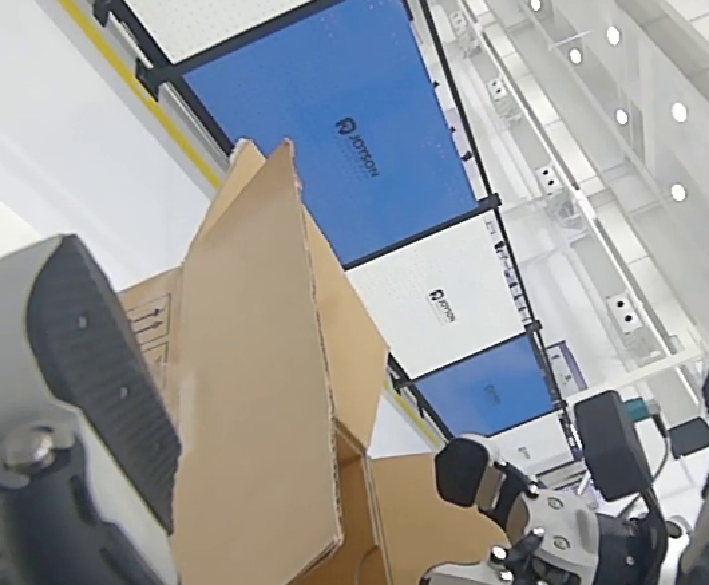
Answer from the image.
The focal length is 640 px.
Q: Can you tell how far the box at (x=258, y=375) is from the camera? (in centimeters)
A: Approximately 29.6 cm.
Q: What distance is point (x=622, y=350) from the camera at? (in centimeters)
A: It's about 758.4 cm away.
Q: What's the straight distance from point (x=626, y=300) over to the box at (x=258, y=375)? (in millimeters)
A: Straight line: 8182 mm.
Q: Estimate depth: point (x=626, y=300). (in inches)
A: Its depth is about 303.9 in.
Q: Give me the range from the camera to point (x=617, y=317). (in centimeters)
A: About 765.3 cm from the camera.
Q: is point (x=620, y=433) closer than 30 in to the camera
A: yes
